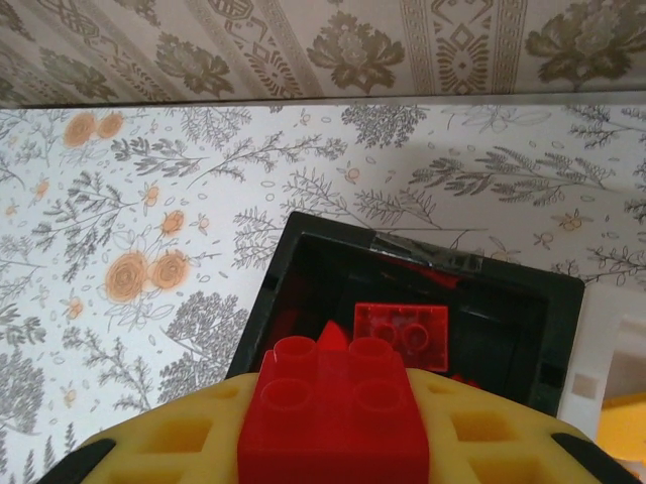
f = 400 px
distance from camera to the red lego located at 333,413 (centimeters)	7.0
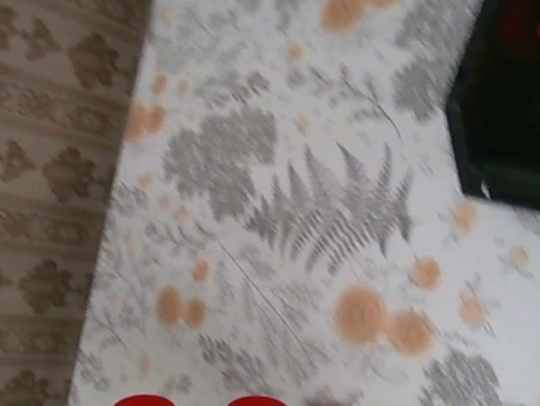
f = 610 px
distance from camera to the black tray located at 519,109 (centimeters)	35.8
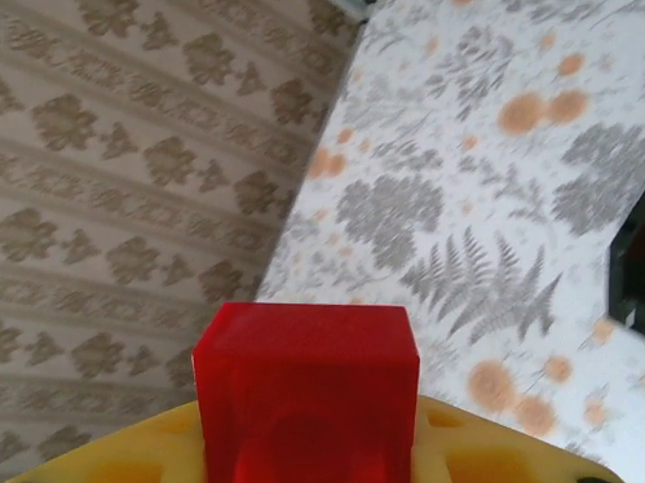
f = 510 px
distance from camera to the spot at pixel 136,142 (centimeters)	62.2
